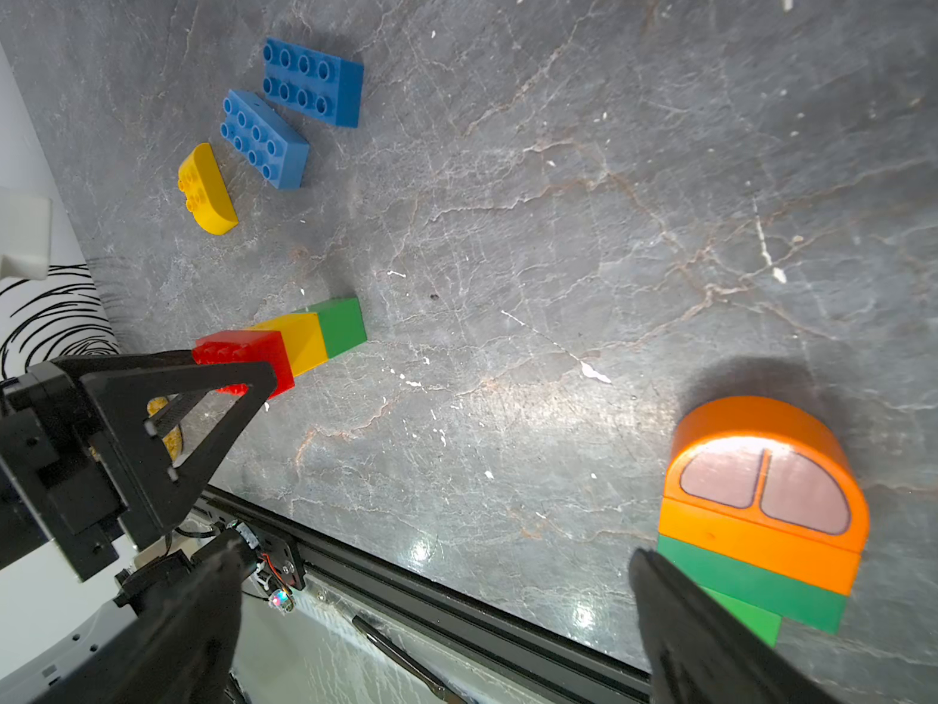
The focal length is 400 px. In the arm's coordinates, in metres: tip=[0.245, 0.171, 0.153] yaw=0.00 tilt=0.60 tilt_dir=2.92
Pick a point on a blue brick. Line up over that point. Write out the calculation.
Blue brick: pixel (256, 130)
Going straight down, the gripper lands at: (595, 366)
Gap right in the picture ≈ -0.227 m
Gap up in the picture ≈ 0.115 m
Picture right, in the arm's axes = (cos(yaw), sin(yaw)) = (cos(0.00), sin(0.00)) = (1.000, 0.000)
Picture up, in the arm's axes = (-sin(yaw), cos(yaw)) = (0.000, 1.000)
Move = gap right * picture right + gap up * picture up = -0.227 * (1.000, 0.000) + 0.115 * (0.000, 1.000) = (-0.227, 0.115) m
Goal = tip + move = (0.245, 0.171) + (-0.227, 0.115) = (0.018, 0.286) m
Length of the move = sqrt((-0.227)^2 + 0.115^2) = 0.254 m
Already lined up (within 0.02 m)? 0.254 >= 0.02, so no
